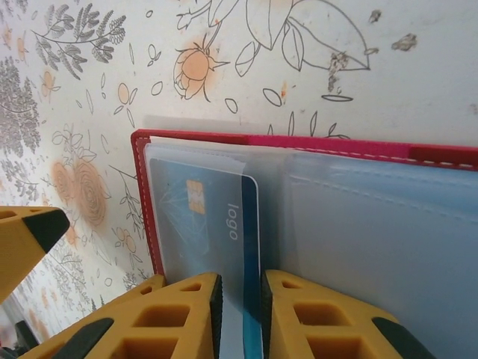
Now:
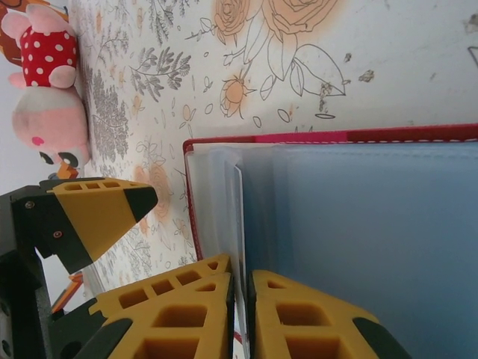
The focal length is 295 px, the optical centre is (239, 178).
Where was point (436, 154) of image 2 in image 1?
out of view
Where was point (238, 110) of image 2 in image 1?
[202, 90]
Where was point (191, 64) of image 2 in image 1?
[127, 28]
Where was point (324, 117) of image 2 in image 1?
[336, 99]
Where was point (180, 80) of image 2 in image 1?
[111, 50]
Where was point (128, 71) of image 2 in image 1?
[30, 37]
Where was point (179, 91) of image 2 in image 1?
[111, 65]
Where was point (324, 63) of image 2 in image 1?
[336, 25]
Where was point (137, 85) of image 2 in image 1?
[46, 57]
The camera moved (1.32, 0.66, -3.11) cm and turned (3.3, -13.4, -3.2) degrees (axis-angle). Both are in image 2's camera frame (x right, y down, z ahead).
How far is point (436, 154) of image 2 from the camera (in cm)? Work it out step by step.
Same point in image 1: out of view, so can't triangulate
Estimated depth ≈ 7.1 cm
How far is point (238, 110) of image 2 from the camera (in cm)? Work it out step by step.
Same point in image 1: (202, 90)
Lens distortion: small
With the camera's turn undone = (202, 90) rotated by (-3.3, 13.4, 3.2) degrees = (276, 108)
Disparity in x = 276 - 238 = 38 px
Pixels from centre = 276 - 239 = 37 px
Depth = (focal length · move right - pixels from centre · move ahead) / disparity = (295 · 1.32 - 37 · (-3.11)) / 38 = (389.4 - (-115.07)) / 38 = 504.47 / 38 = 13.3 cm
